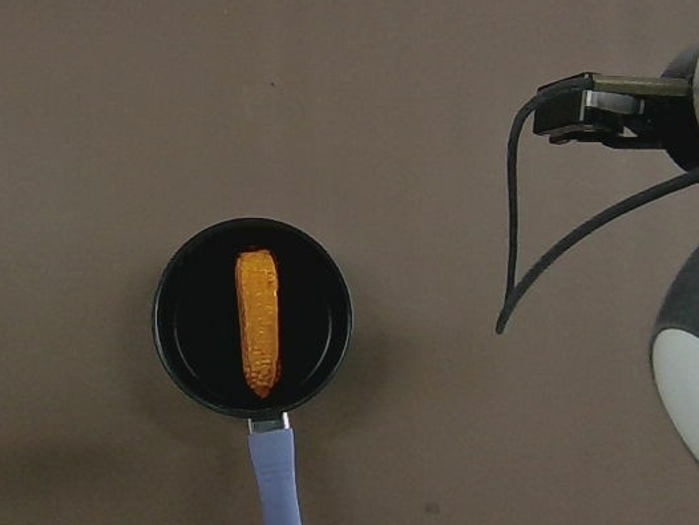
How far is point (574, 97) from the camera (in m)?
0.486
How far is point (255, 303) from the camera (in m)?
0.830
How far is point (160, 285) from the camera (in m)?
0.838
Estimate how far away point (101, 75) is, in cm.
90.1
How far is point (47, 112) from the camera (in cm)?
89.6
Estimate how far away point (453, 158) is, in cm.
89.4
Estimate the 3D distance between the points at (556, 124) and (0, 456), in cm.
60.0
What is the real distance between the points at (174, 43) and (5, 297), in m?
0.300
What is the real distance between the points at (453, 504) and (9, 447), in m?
0.419
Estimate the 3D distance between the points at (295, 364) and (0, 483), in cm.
29.7
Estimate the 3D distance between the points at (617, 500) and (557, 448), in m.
0.073
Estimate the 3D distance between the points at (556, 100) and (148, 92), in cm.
48.9
